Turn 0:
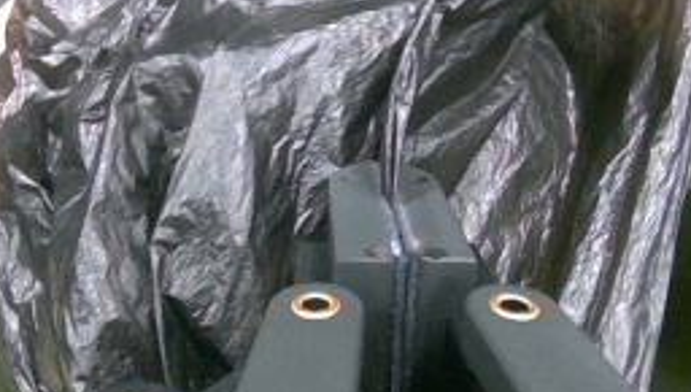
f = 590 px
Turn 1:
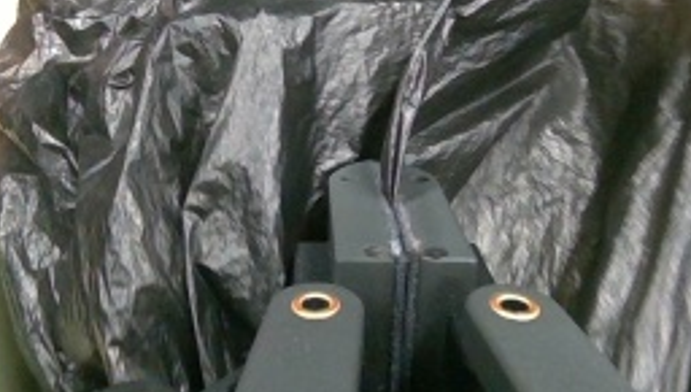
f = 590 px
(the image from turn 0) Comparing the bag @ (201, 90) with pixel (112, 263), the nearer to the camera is pixel (112, 263).
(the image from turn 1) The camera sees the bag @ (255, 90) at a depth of 13.4 centimeters.
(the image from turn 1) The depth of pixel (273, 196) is 12.1 centimeters.
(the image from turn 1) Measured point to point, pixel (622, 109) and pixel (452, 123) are 4.7 centimeters apart.
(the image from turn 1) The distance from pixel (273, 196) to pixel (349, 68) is 4.0 centimeters.
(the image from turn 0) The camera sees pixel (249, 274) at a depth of 12.2 centimeters.
